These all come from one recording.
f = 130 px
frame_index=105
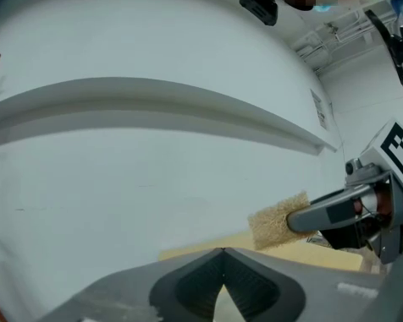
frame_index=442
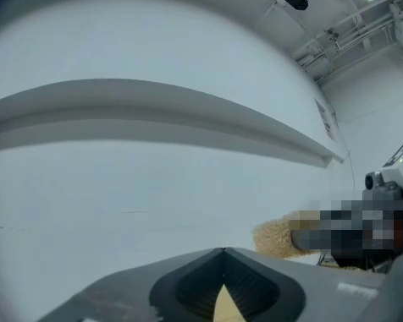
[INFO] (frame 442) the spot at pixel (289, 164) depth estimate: 84.3 cm
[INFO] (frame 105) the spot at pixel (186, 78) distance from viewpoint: 53.8 cm
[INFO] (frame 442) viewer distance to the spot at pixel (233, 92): 54.4 cm
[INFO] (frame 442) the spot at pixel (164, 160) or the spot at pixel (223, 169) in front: the spot at pixel (164, 160)
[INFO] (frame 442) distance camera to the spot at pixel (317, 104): 125.4 cm
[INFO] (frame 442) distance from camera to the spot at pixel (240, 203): 57.9 cm
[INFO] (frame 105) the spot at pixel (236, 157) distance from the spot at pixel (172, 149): 37.5 cm
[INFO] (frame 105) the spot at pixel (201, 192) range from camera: 63.7 cm
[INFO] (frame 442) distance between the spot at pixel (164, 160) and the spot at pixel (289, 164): 88.5 cm
